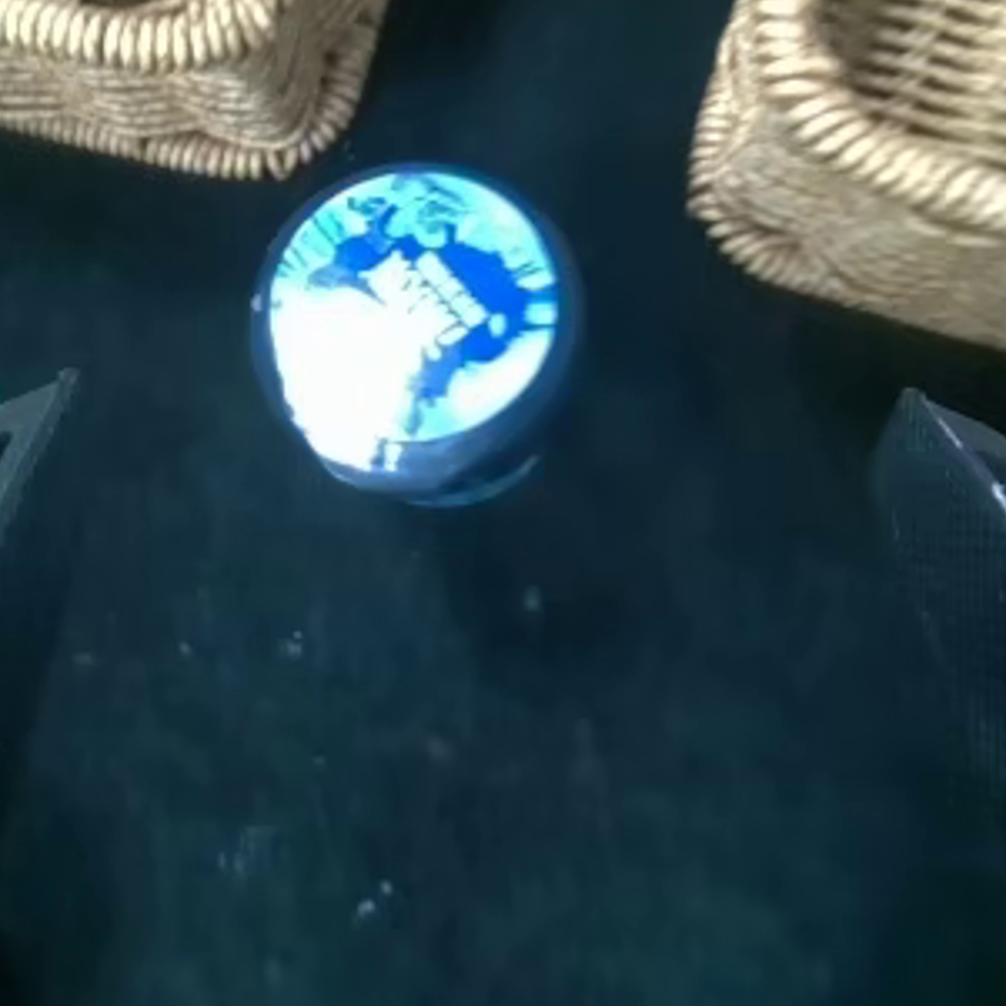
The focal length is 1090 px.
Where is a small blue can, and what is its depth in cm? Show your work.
Location: (419, 329)
Edge pixels: (359, 486), (462, 175)
Apparent size = √((462 - 359)² + (486 - 175)²) = 328 px
Actual size ≈ 4.6 cm
Distance = focal length × actual size / apparent size = 1090 × 4.6 / 328 = 15.3 cm
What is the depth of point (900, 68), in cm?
22.2
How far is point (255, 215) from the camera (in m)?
0.236
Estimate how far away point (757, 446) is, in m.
0.222
